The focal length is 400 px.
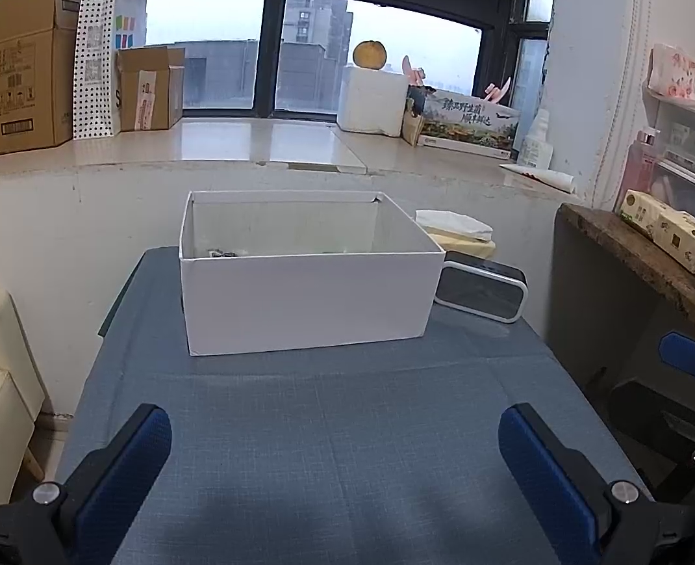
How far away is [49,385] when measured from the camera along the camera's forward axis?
2.563ft

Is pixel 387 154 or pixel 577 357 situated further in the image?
pixel 577 357

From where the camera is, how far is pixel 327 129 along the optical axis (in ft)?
3.323

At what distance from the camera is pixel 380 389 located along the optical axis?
406 mm

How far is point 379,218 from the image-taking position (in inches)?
23.82

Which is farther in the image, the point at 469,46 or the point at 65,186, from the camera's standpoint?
the point at 469,46

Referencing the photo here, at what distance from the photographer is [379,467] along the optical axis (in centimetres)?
32.2

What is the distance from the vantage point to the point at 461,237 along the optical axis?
1.921 feet

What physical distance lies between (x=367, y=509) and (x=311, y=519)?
47 mm

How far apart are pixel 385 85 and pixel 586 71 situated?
1.732ft

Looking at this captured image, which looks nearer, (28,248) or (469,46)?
(28,248)

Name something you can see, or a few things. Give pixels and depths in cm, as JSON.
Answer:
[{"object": "white box", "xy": [309, 272], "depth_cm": 39.4}, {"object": "bare blue tablecloth", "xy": [345, 426], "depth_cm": 35.8}]

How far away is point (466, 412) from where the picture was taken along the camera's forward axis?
0.390 metres

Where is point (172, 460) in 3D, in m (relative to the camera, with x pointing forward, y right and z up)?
(0.292, -0.148, -0.151)

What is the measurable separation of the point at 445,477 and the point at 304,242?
39.7 cm

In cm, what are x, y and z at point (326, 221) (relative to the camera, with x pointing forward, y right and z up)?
(59.3, -3.1, 9.1)

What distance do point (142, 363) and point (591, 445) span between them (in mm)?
500

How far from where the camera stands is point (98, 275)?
672mm
